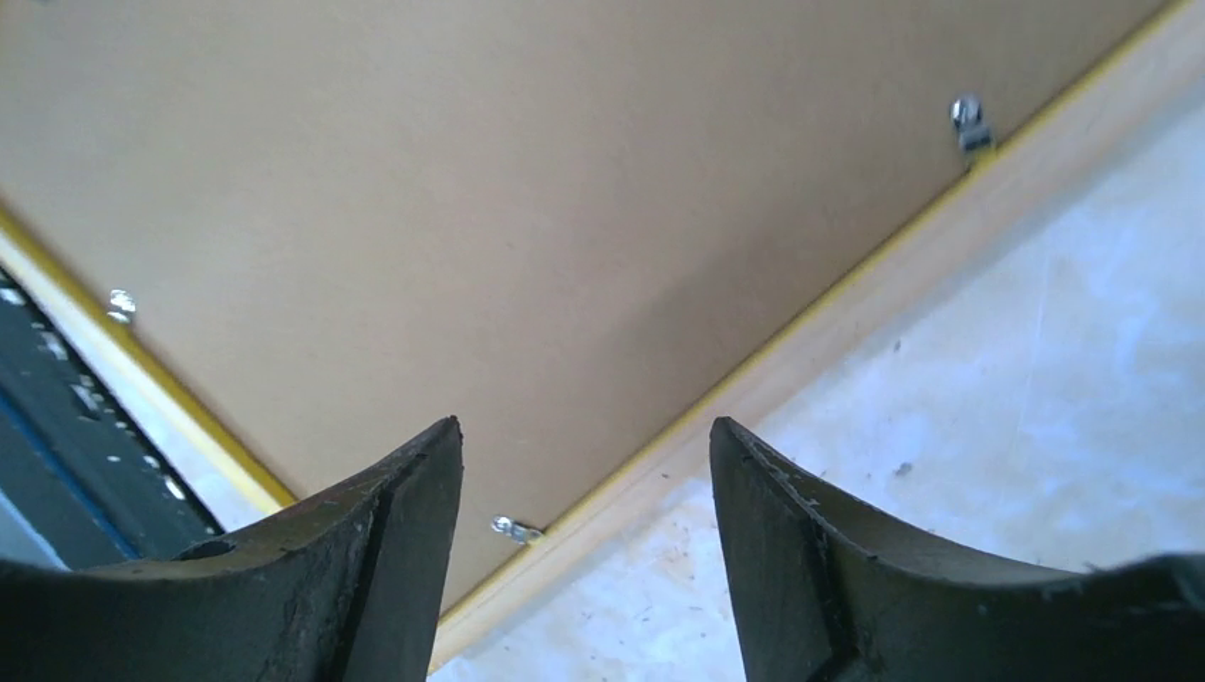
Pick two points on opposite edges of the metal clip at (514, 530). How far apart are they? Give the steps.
True span ≈ 2.1 cm
Edge pixels: (492, 521), (539, 540)
Span in pixels = sqrt((539 - 492)^2 + (540 - 521)^2) = 51 px
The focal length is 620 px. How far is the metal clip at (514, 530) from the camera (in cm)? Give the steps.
Depth = focal length * true span / span in pixels = 620 * 2.1 / 51 = 25.5 cm
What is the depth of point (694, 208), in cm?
19.3
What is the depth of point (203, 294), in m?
0.263
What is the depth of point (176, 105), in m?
0.236
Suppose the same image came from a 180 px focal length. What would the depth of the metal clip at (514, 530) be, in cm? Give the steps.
Depth = focal length * true span / span in pixels = 180 * 2.1 / 51 = 7.4 cm
